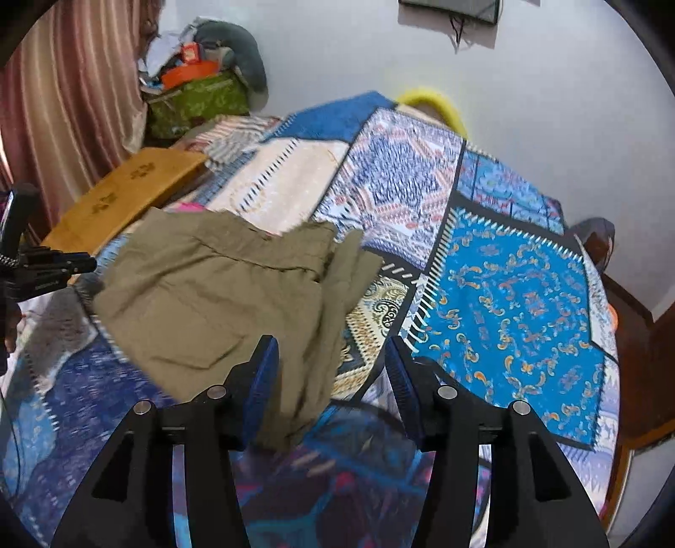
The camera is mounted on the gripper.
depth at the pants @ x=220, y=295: 19.8 centimetres
